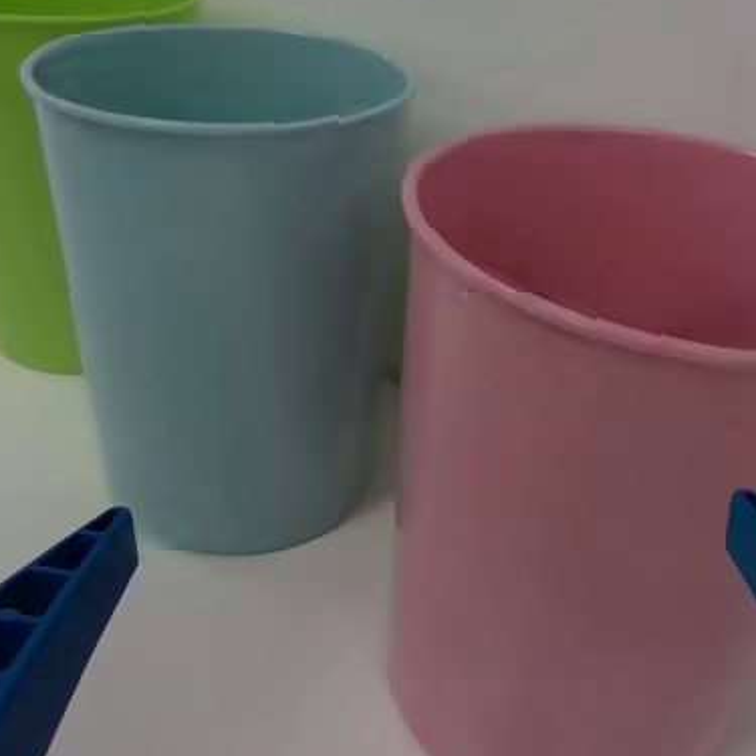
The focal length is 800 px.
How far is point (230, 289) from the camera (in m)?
0.315
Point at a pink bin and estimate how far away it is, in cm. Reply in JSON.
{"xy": [587, 369], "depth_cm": 19.0}
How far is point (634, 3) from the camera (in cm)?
33.4
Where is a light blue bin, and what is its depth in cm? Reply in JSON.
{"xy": [228, 248], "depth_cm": 30.5}
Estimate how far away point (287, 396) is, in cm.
35.2
